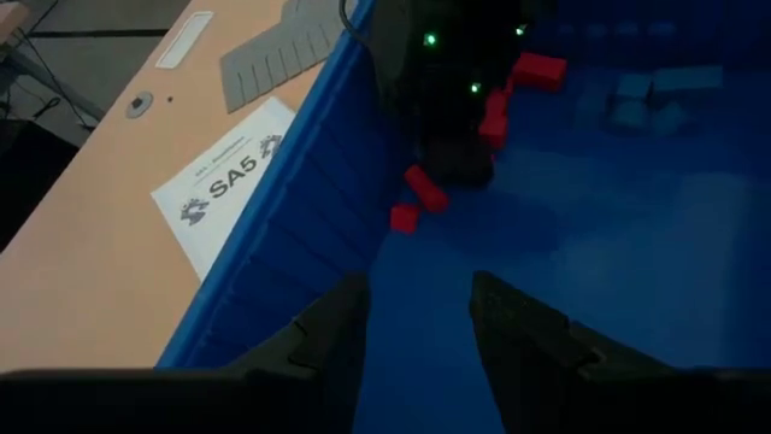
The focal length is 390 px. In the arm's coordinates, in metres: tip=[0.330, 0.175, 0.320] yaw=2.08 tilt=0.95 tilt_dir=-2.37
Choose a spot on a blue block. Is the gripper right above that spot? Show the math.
Blue block: at (630, 116)
Spot straight below the gripper: (515, 407)
Gap right in the image ≈ 0.175 m
Gap up in the image ≈ 0.284 m
Image right, in the arm's axes = (cos(yaw), sin(yaw)) = (cos(2.08), sin(2.08)) = (-0.487, 0.873)
Image up, in the arm's axes = (-sin(yaw), cos(yaw)) = (-0.873, -0.487)
Move = gap right · image right + gap up · image up = 0.175 · (-0.487, 0.873) + 0.284 · (-0.873, -0.487) = (-0.333, 0.014) m
Goal = tip + move = (0.330, 0.175) + (-0.333, 0.014) = (-0.003, 0.189) m
Length of the move = √((-0.333)² + 0.014²) = 0.333 m
Lined up (within 0.02 m)? 0.333 ≥ 0.02, so no
